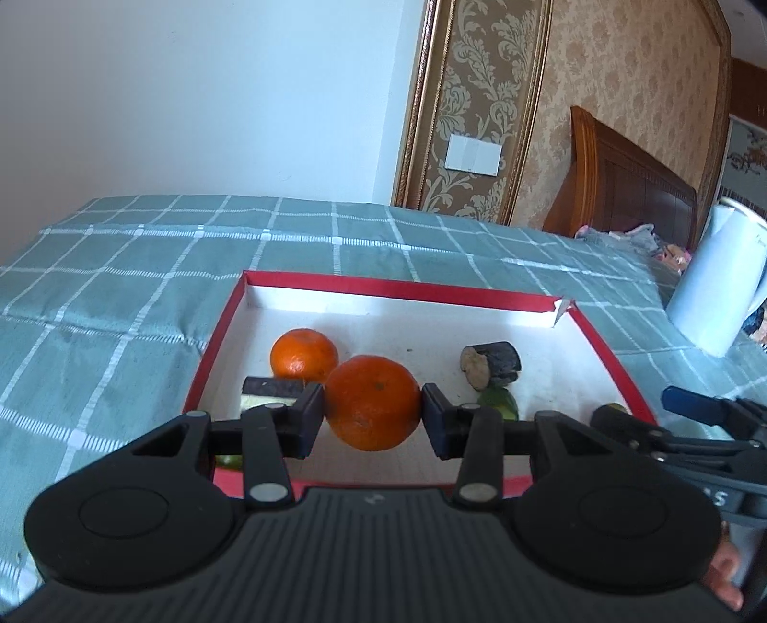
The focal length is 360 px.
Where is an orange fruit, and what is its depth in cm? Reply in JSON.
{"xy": [371, 394], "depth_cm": 12.9}
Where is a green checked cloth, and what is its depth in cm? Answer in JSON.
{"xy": [110, 305], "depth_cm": 26.3}
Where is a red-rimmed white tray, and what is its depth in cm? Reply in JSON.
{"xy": [419, 325], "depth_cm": 31.2}
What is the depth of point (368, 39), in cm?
66.2
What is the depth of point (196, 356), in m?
0.239
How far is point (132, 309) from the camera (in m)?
0.268
